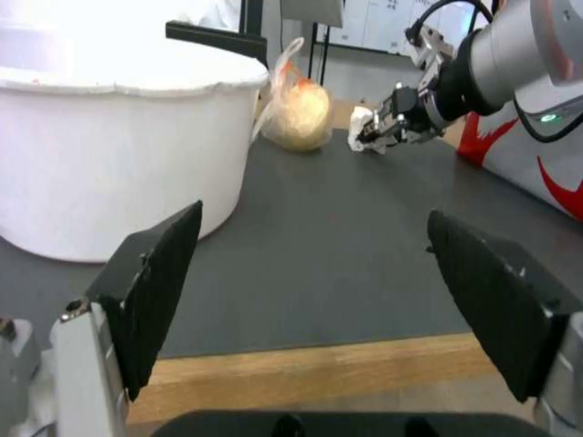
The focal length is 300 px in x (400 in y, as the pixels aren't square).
Is point (110, 320) or point (231, 39) the nearer one? Point (110, 320) is nearer the lens.
What distance is there between point (31, 148) and point (367, 296)? ~0.203 m
How far away from the viewer does point (45, 229) sit? 0.169 m or so.
Is point (367, 296) more than 0.1 m from where the picture was taken? Yep.
